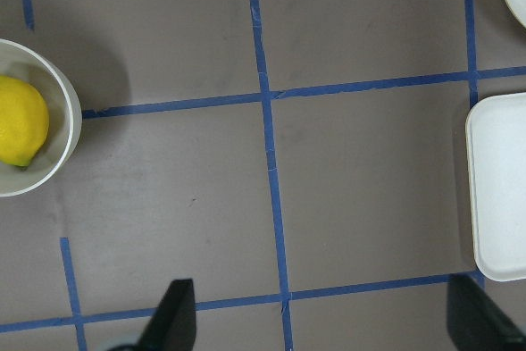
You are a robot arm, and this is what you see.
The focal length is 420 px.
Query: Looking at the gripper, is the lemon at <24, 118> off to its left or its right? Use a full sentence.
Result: The lemon at <24, 118> is positioned to the gripper's left.
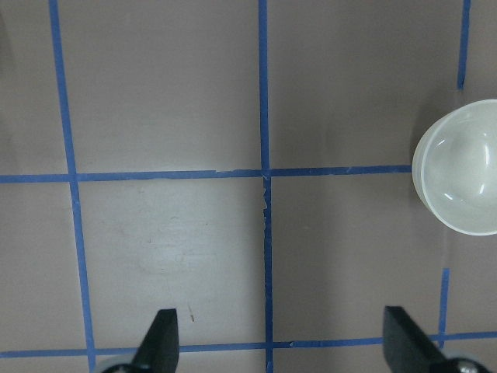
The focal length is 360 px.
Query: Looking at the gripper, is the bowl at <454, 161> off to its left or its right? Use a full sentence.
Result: The bowl at <454, 161> is positioned to the gripper's right.
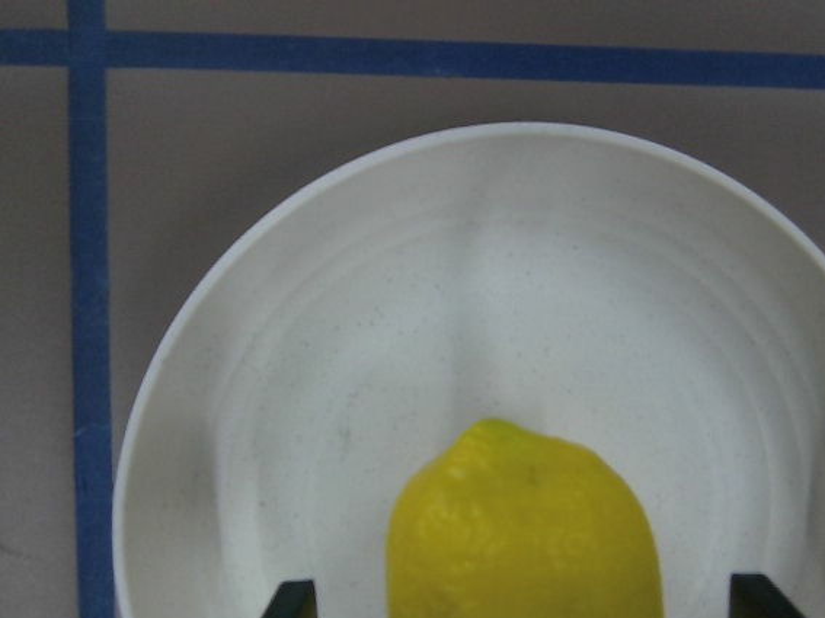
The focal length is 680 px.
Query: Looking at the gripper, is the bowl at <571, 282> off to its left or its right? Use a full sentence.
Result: The bowl at <571, 282> is positioned to the gripper's right.
